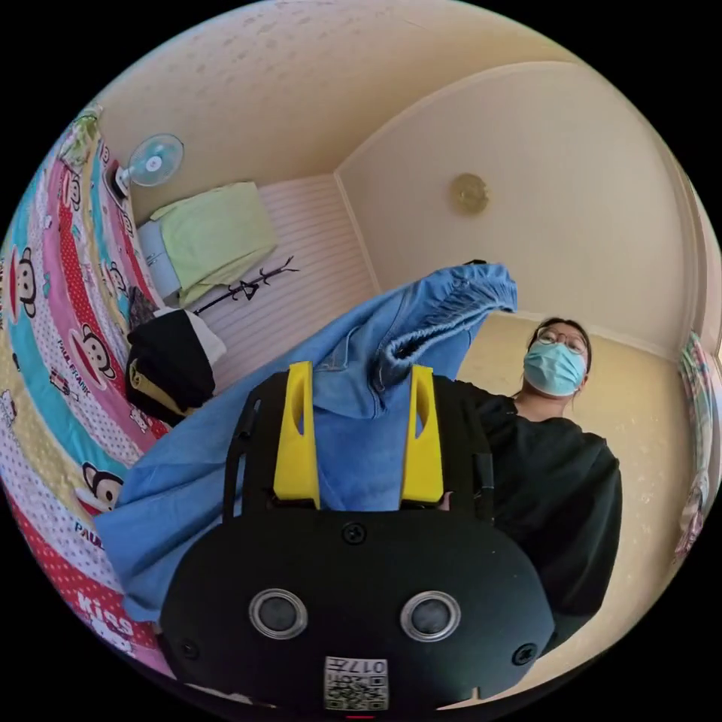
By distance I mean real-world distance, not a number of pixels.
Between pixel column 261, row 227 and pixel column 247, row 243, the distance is twenty-eight centimetres.
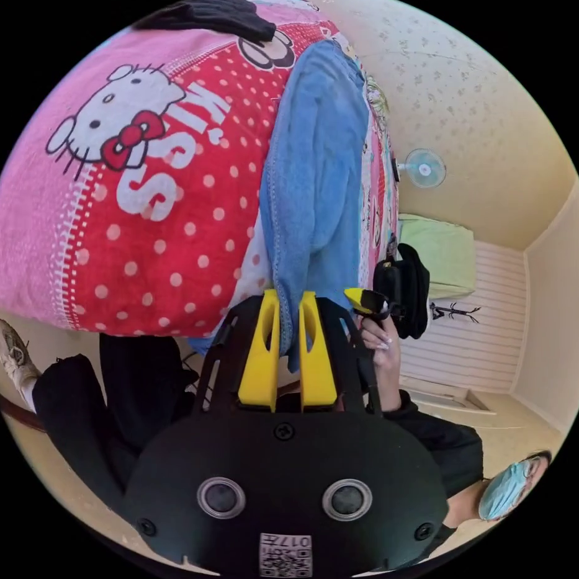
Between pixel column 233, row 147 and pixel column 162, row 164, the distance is seven centimetres.
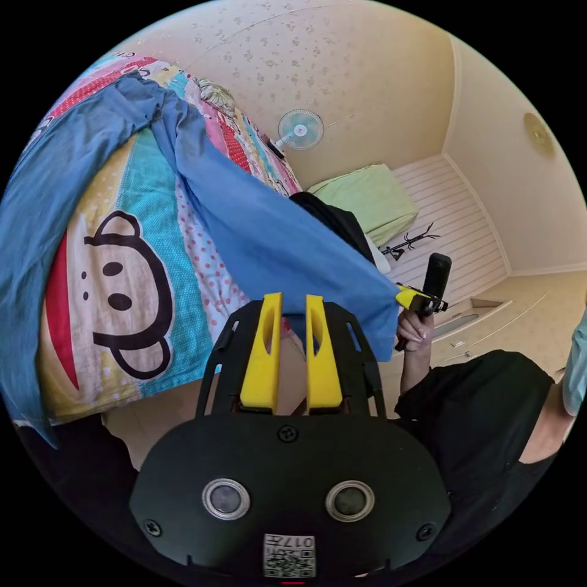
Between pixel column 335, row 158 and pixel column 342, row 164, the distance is twenty centimetres.
